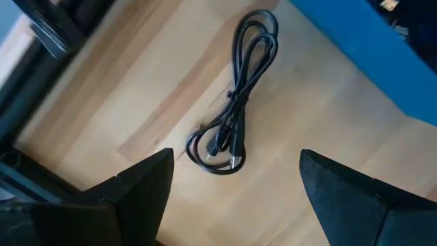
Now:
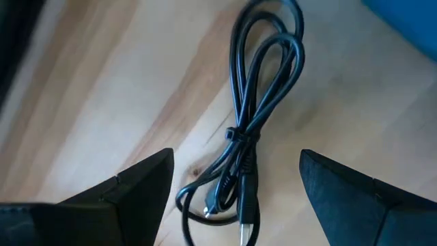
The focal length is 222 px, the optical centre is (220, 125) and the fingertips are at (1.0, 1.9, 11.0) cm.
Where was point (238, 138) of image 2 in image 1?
[235, 97]
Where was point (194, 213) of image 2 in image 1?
[199, 156]
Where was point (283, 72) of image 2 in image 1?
[265, 56]
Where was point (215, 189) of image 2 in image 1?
[216, 135]
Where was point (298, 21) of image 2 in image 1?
[275, 27]
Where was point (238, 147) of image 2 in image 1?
[233, 104]
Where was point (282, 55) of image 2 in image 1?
[265, 47]
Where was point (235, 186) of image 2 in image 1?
[230, 133]
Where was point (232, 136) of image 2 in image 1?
[231, 95]
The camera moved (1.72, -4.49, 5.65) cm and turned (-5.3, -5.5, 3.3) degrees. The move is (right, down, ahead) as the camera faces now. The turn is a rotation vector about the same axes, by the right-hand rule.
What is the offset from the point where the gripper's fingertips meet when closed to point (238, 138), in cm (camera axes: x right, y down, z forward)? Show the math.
Same point in image 1: (235, 97)
Lens distortion: small
Corrected for the turn = (235, 97) rotated by (5.3, 5.5, -3.3) degrees = (255, 74)
Shift in y = 74 - 138 = -64 px
Pixels from centre = 74 - 125 = -51 px
Depth = (focal length × move down - pixels from centre × move ahead) / shift = (222 × (-4.49) - (-51) × 5.65) / (-64) = (-996.78 - (-288.15)) / (-64) = -708.63 / (-64) = 11.1 cm
Right of the camera = (x - centre x) × depth / focal length = (238 - 220) × 11.1 / 222 = 0.9 cm
Down from the camera = (y - centre y) × depth / focal length = (138 - 125) × 11.1 / 222 = 0.6 cm
Offset = (right, down, depth) - fingertips = (0.9, 0.6, 11.1) - (1.0, 1.9, 11.0) = (-0.1, -1.3, 0.1) cm
Between the fingers? maybe
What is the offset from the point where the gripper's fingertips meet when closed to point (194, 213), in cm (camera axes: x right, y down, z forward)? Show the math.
Same point in image 1: (199, 156)
Lens distortion: small
Corrected for the turn = (199, 156) rotated by (5.3, 5.5, -3.3) degrees = (222, 136)
Shift in y = 136 - 213 = -77 px
Pixels from centre = 136 - 125 = 11 px
Depth = (focal length × move down - pixels from centre × move ahead) / shift = (222 × (-4.49) - 11 × 5.65) / (-77) = (-996.78 - 62.15) / (-77) = -1058.93 / (-77) = 13.8 cm
Right of the camera = (x - centre x) × depth / focal length = (194 - 220) × 13.8 / 222 = -1.6 cm
Down from the camera = (y - centre y) × depth / focal length = (213 - 125) × 13.8 / 222 = 5.5 cm
Offset = (right, down, depth) - fingertips = (-1.6, 5.5, 13.8) - (1.0, 1.9, 11.0) = (-2.6, 3.6, 2.8) cm
Between the fingers? no
